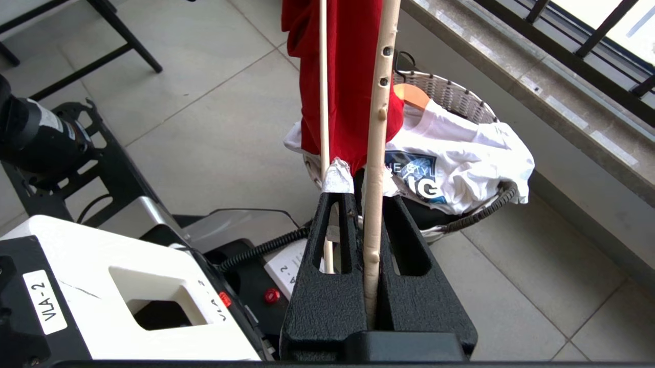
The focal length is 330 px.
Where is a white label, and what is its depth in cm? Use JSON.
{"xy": [39, 289], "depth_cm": 18.9}
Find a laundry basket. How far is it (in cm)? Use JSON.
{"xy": [453, 97], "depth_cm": 68.8}
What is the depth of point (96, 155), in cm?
49.6
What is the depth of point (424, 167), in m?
0.613
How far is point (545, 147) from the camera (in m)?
0.796
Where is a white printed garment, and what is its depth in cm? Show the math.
Position in the image: (451, 156)
Edge pixels: (444, 212), (472, 122)
Apparent size = sqrt((472 - 444)^2 + (212 - 122)^2) = 94 px
Real size ≈ 17.9 cm
Depth = focal length * real size / apparent size = 330 * 17.9 / 94 = 62.8 cm
